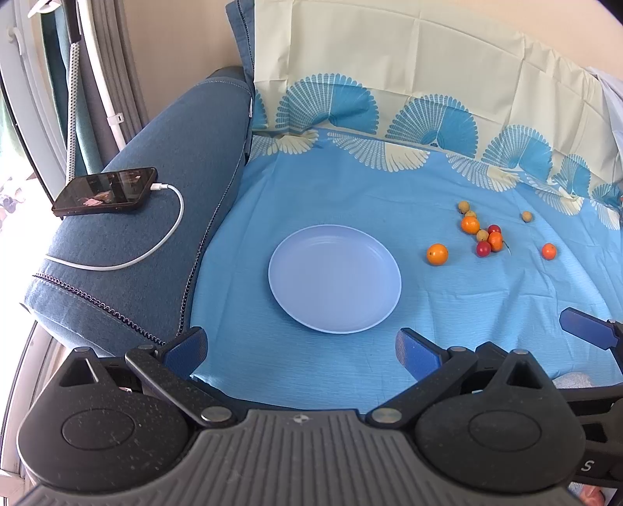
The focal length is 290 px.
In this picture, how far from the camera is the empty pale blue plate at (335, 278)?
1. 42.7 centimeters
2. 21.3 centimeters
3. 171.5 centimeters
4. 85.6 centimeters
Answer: 1.
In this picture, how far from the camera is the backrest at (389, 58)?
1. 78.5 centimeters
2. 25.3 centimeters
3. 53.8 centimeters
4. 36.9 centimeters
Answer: 3.
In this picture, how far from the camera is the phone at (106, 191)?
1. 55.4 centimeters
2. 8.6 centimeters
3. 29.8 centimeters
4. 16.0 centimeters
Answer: 3.
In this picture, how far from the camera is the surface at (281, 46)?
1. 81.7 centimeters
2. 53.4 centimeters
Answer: 2.
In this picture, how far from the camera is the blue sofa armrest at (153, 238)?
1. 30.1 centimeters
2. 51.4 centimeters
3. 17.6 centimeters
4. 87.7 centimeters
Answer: 1.
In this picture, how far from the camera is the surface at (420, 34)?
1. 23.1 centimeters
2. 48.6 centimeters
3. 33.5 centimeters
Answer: 2.
